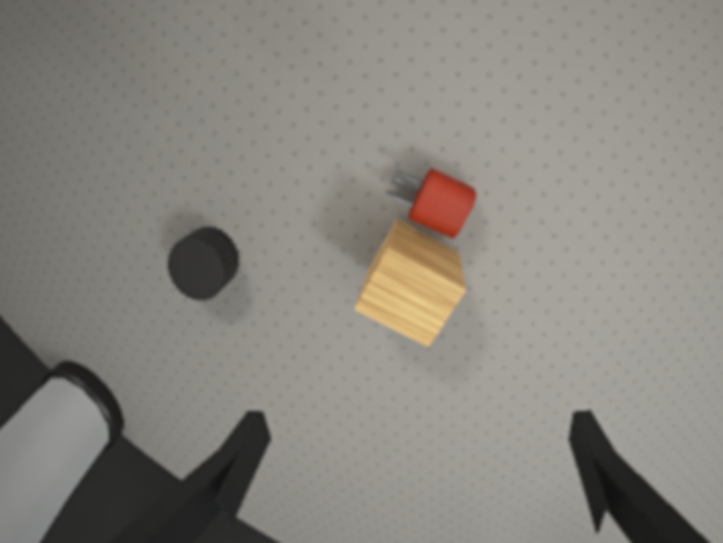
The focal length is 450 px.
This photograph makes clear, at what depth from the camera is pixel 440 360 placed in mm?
292

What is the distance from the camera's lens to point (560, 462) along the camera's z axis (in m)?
0.31

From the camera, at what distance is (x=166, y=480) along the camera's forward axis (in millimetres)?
557

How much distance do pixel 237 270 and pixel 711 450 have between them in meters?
0.42

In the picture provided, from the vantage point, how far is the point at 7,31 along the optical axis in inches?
9.79

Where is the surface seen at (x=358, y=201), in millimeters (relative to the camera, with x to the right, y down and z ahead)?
(-2, -41, 261)

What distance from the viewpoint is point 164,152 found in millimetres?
267

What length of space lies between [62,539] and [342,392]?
1.388ft

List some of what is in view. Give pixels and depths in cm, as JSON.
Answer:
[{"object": "charger", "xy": [436, 201], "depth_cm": 22.7}, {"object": "cap", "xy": [203, 262], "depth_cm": 26.2}, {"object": "block", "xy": [411, 284], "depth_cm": 21.5}]

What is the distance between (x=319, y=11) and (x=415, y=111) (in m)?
0.08

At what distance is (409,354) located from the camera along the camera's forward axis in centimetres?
29.3

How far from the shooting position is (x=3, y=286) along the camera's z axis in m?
0.33

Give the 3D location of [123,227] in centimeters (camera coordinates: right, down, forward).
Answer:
(-17.1, -3.2, 29.1)

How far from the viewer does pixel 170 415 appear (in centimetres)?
35.0
